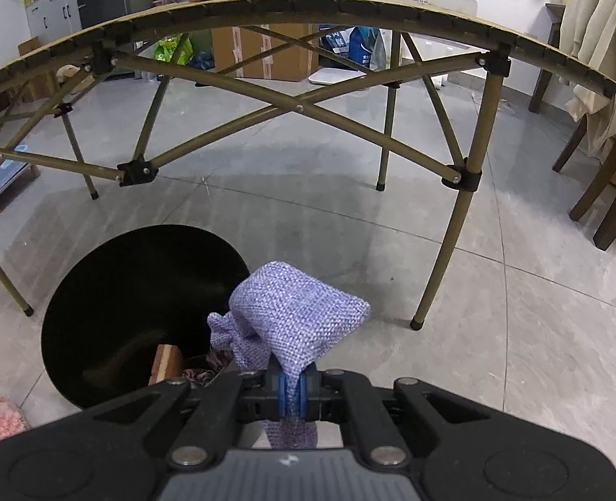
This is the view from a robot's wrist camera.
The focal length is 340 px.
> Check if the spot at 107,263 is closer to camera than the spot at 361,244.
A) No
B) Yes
B
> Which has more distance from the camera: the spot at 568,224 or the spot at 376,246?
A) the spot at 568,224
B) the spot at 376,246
A
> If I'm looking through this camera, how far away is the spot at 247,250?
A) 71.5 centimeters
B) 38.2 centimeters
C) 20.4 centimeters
A
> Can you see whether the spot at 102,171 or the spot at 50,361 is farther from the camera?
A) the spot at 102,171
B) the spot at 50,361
A
